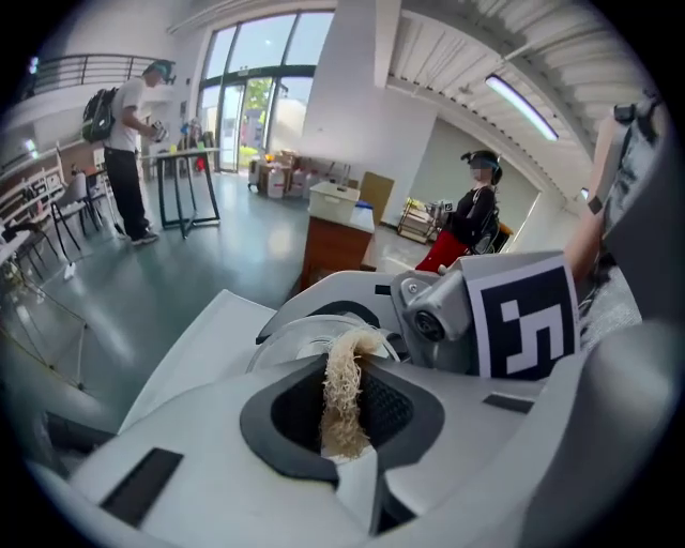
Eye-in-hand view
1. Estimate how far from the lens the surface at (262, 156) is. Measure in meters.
3.05 meters.
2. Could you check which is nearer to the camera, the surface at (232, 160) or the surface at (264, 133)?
The surface at (264, 133).
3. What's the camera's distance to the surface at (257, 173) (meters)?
2.45 meters.
